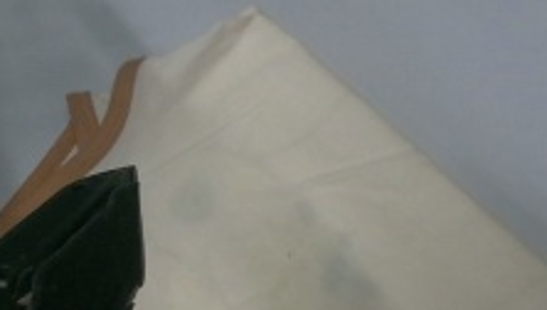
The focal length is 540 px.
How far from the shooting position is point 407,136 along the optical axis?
239 mm

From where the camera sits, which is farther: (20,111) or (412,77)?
(20,111)

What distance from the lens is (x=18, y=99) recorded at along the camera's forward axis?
0.980 feet

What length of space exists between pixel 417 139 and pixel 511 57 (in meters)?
0.068

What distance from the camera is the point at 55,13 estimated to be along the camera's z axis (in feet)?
1.119

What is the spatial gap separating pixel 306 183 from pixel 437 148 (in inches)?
2.35

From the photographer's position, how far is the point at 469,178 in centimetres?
22.1

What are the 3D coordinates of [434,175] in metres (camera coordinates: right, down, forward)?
(0.069, 0.009, 0.224)

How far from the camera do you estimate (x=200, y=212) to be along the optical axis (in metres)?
0.235

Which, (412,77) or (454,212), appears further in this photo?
(412,77)

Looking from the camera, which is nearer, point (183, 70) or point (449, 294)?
point (449, 294)

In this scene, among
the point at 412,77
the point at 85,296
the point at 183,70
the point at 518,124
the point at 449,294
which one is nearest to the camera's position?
the point at 85,296

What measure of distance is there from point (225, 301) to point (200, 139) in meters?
0.084

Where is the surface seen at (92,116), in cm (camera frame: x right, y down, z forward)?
(-9.1, -1.9, 27.9)

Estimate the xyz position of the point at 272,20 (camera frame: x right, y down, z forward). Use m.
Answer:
(0.000, -0.075, 0.301)

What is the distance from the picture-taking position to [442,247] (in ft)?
0.672

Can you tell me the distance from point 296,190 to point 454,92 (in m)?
0.089

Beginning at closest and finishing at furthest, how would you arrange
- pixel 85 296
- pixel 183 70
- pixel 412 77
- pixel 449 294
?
pixel 85 296
pixel 449 294
pixel 412 77
pixel 183 70

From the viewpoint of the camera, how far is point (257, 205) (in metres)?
0.232

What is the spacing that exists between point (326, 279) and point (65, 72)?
7.59 inches

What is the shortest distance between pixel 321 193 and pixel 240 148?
46mm

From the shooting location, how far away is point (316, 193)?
0.754ft

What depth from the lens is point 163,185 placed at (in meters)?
0.247
